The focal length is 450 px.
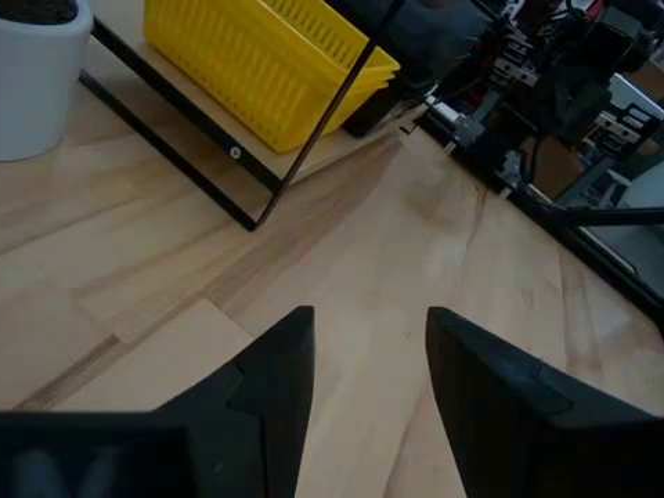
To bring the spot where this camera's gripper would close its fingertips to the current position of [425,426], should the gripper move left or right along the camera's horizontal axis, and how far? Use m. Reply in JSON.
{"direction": "right", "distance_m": 0.044}

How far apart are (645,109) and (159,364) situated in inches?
20.54

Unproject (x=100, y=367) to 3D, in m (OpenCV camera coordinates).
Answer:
(-0.095, 0.049, 0.184)

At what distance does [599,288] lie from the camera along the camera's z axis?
0.65 meters

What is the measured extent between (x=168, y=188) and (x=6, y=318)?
12.5 centimetres

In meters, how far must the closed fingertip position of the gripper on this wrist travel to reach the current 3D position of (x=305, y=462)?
0.13

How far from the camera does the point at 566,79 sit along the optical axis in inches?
18.18

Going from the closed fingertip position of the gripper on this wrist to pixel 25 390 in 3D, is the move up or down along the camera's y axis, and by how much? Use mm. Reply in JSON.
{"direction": "down", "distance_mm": 32}

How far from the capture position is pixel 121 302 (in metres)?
0.21

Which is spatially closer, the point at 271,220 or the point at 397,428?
the point at 397,428

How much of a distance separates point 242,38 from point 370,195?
0.20 metres

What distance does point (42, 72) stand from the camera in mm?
213

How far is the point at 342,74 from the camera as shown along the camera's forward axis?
9.73 inches

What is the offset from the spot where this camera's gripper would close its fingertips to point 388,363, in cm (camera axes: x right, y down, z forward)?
(2.4, 5.2, 17.2)

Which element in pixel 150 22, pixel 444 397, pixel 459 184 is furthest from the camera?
pixel 459 184

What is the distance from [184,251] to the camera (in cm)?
25.0

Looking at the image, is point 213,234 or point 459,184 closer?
point 213,234

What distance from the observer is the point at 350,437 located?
0.23m

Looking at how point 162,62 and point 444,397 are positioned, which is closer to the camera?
point 444,397

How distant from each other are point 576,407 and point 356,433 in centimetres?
18.9

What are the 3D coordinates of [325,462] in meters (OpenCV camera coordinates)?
(-0.003, 0.102, 0.212)

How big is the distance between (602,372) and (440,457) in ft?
0.97

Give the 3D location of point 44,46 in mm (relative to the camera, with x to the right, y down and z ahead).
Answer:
(-130, -92, 204)

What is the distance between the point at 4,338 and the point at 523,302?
438 mm

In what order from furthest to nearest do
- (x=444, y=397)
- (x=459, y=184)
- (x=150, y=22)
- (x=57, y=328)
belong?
(x=459, y=184) → (x=150, y=22) → (x=57, y=328) → (x=444, y=397)

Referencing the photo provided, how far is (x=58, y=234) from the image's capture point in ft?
0.70

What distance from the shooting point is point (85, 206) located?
235 mm
